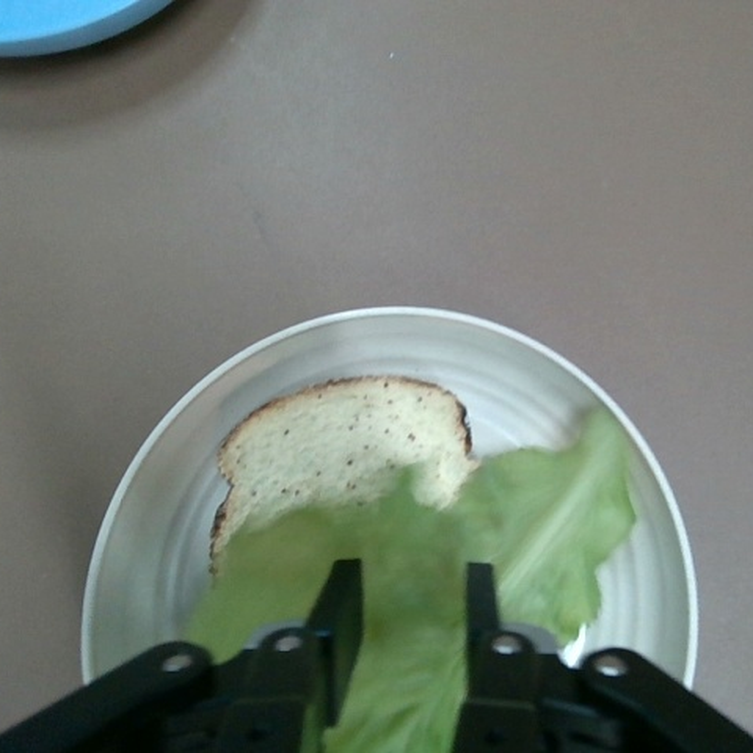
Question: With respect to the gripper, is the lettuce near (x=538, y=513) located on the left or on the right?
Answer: right

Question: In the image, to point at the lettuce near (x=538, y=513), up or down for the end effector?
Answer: up

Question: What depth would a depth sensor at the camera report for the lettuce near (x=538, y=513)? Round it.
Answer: around 7 inches

